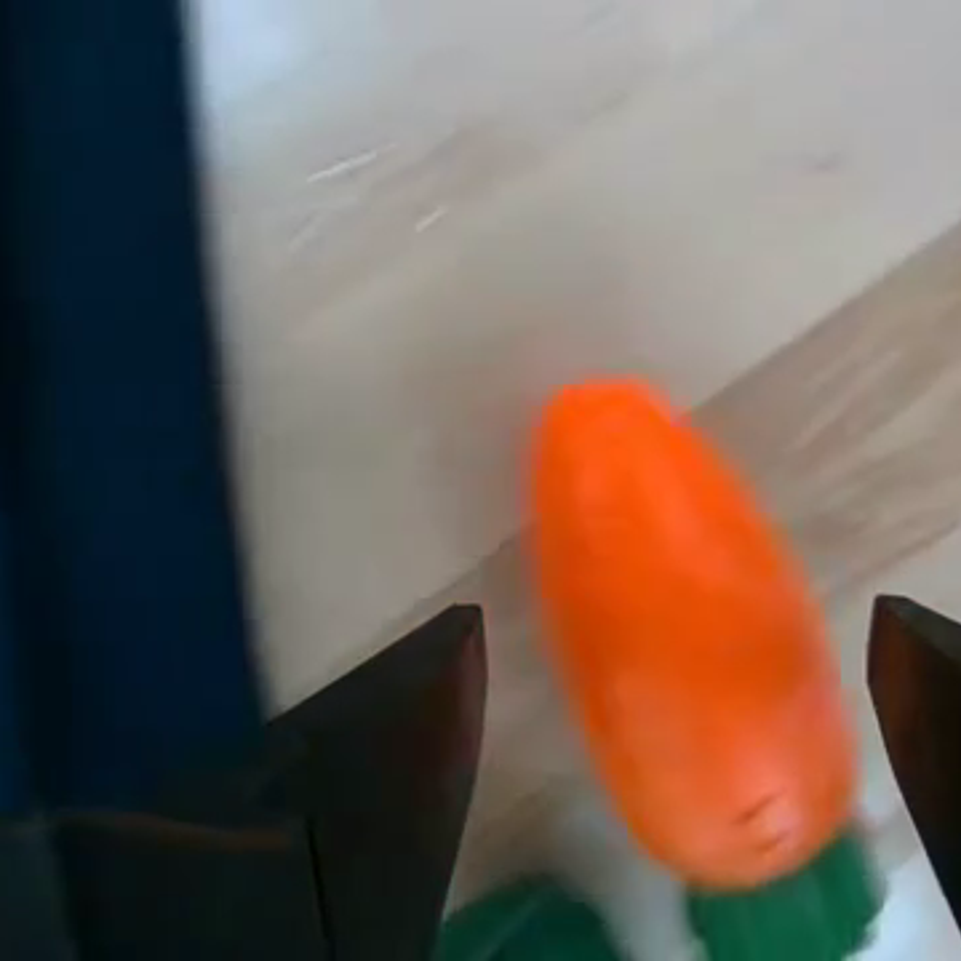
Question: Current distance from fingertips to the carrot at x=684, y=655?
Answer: About 0.005 meters.

